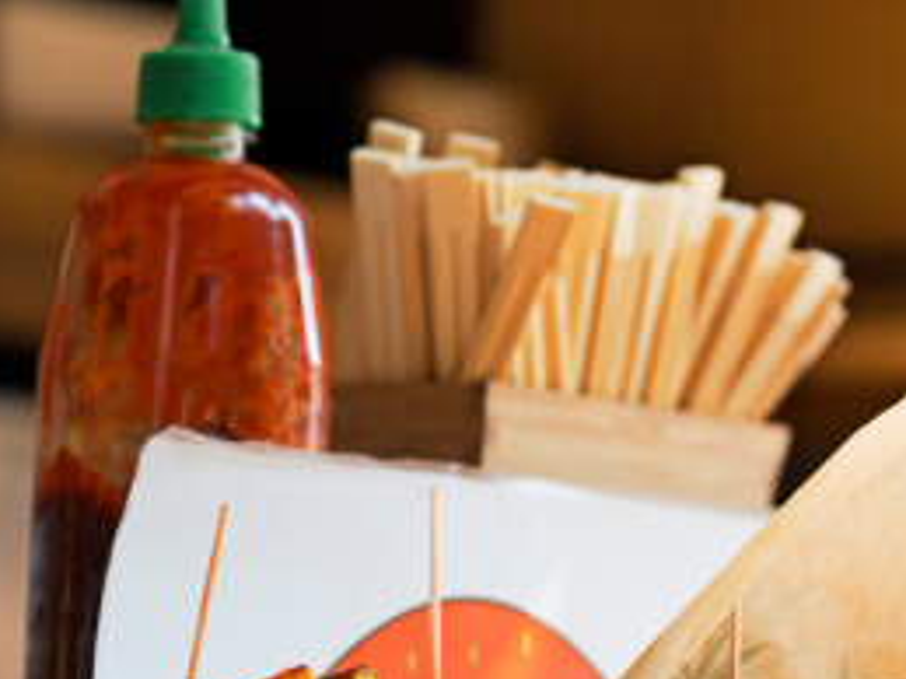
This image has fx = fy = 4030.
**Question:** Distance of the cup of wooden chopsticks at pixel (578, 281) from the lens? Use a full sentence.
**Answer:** Along the camera's viewing axis, the cup of wooden chopsticks at pixel (578, 281) is 123.6 centimeters out.

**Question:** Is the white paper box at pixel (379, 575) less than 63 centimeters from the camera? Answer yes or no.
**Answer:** no

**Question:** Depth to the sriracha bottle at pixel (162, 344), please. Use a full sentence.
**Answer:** The sriracha bottle at pixel (162, 344) lies at roughly 111.9 centimeters from the camera.

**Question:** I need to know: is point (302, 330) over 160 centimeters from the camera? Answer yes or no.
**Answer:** no

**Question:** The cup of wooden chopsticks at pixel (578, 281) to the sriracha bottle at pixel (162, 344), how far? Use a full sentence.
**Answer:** The straight-line distance between the cup of wooden chopsticks at pixel (578, 281) and the sriracha bottle at pixel (162, 344) is 16.1 centimeters.

